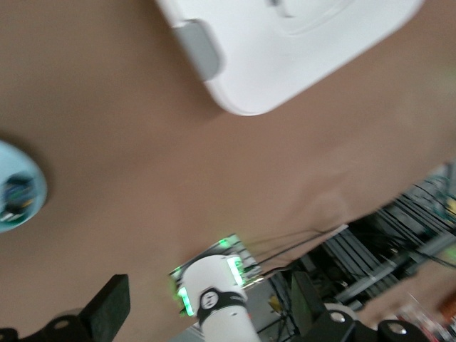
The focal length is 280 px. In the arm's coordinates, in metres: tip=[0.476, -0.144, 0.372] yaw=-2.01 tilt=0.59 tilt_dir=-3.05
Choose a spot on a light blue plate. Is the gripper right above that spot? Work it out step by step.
Light blue plate: at (15, 162)
Where the gripper would land: (149, 94)
Gap right in the image ~ -0.227 m
Gap up in the image ~ -0.079 m
Image right, in the arm's axes = (cos(yaw), sin(yaw)) = (cos(-2.01), sin(-2.01)) = (-0.425, -0.905)
Image up, in the arm's axes = (-sin(yaw), cos(yaw)) = (0.905, -0.425)
Move = gap right * image right + gap up * image up = -0.227 * (-0.425, -0.905) + (-0.079) * (0.905, -0.425) = (0.025, 0.239) m
New position = tip + move = (0.476, -0.144) + (0.025, 0.239) = (0.501, 0.095) m
Distance to move = sqrt(0.025**2 + 0.239**2) = 0.240 m
Lined up (within 0.02 m)? 0.240 >= 0.02, so no
